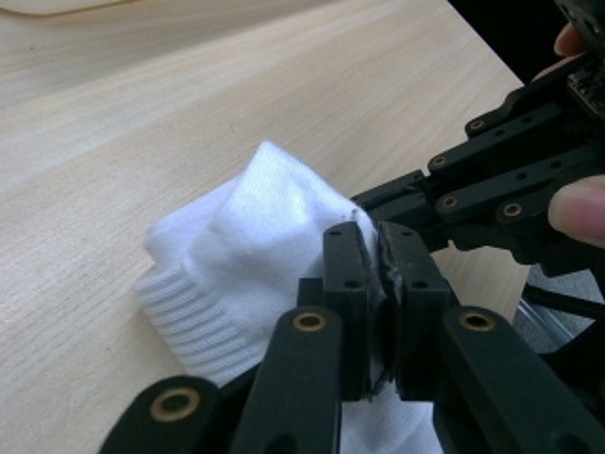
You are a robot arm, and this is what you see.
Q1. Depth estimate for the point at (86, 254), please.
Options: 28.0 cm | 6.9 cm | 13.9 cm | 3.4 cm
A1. 13.9 cm

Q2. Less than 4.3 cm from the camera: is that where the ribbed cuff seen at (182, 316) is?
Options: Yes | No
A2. No

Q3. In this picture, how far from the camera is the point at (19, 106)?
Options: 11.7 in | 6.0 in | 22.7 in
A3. 6.0 in

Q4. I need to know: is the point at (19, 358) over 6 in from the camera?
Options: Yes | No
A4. No

